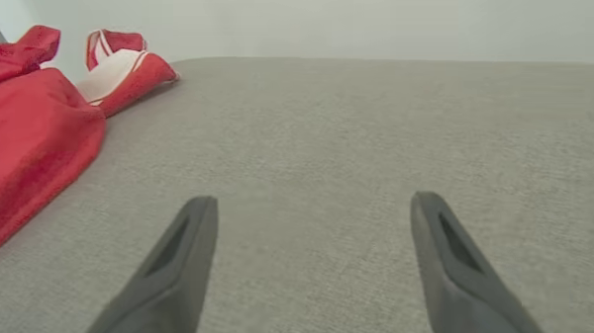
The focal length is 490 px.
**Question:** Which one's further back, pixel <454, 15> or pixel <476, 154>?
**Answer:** Pixel <454, 15>

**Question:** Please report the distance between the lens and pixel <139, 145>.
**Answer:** 40.7 centimetres

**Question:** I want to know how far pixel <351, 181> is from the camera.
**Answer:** 28.4 centimetres

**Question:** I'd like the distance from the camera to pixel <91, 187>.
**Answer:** 36.6 centimetres

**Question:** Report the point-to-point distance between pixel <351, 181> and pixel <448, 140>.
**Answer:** 6.6 centimetres

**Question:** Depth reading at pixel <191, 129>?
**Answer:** 40.8 centimetres

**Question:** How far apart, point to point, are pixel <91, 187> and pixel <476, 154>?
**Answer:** 27.0 centimetres

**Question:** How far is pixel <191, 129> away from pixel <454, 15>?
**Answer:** 35.7 centimetres

